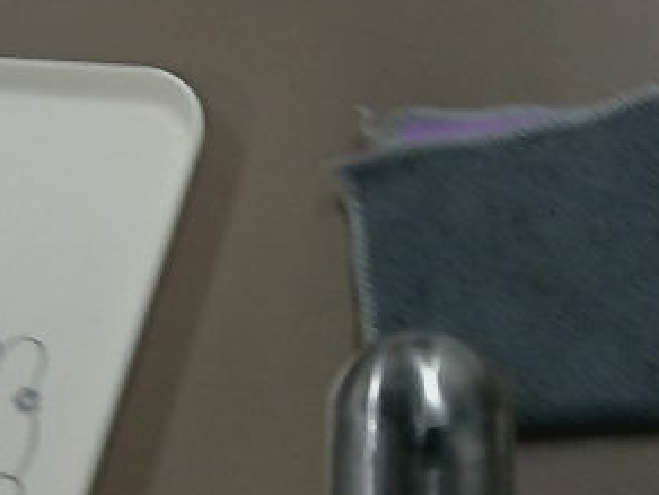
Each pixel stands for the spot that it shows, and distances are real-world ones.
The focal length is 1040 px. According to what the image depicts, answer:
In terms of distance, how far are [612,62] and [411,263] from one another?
0.391ft

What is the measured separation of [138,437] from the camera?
38.5 centimetres

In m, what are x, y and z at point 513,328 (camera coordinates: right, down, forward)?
(0.063, 0.027, 0.364)

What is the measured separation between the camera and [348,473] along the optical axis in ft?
0.402

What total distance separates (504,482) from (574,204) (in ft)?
0.893

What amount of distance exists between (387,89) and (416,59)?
0.73 inches

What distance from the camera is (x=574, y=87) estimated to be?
1.350 feet

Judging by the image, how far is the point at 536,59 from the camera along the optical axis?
1.380 feet

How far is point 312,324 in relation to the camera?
1.282 feet

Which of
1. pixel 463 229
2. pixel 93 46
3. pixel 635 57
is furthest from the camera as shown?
pixel 93 46

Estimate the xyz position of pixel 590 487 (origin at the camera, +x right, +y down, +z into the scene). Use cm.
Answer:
(8.4, 7.6, 34.7)

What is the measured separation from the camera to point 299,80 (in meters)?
0.440

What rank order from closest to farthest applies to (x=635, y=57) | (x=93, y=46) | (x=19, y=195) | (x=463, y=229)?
(x=463, y=229) → (x=635, y=57) → (x=19, y=195) → (x=93, y=46)

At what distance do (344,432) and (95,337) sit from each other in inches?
11.62

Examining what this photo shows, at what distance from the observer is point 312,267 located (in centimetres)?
40.1

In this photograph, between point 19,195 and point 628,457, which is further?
point 19,195

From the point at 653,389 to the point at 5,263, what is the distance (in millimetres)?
254

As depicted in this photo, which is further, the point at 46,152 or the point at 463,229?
the point at 46,152

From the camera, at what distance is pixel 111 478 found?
0.381 meters

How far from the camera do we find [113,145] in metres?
0.443

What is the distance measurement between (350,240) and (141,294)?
0.275ft

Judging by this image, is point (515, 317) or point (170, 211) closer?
point (515, 317)

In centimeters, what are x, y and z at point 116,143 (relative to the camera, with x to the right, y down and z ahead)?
(-9.1, -4.4, 44.2)
